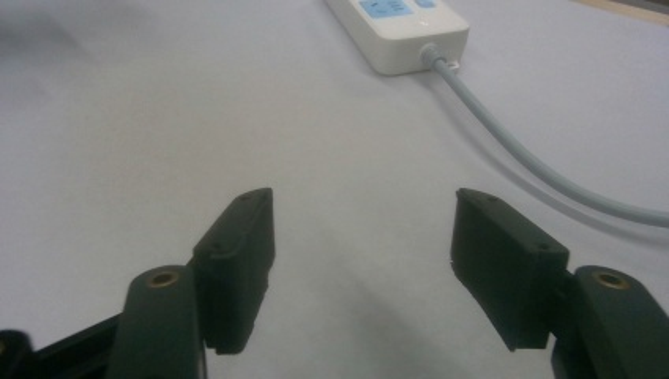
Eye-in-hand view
Which of these two is further from the camera: point 139,138, the point located at 398,24?
Answer: the point located at 398,24
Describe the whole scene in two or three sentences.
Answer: Two dark gripper fingers reach in from the lower corners over a plain, pale surface, with nothing held between them. Near the top is a white box-like device with blue markings, and a grey cable runs from it toward the right edge.
From where the camera sits, does point 616,57 lie nearer than point 611,240? Reply YES or NO.
Answer: NO
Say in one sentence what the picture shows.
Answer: An open black gripper is poised above a pale surface on which a white device with a grey cord is lying.
Range to point 332,341 in inches?
Answer: The depth is 5.2 inches.
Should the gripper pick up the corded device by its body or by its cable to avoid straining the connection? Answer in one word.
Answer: Body
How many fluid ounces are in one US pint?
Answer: 16 fluid ounces
what is distance of point 570,302 to the camera
[inches]
Answer: It's about 2.6 inches away.
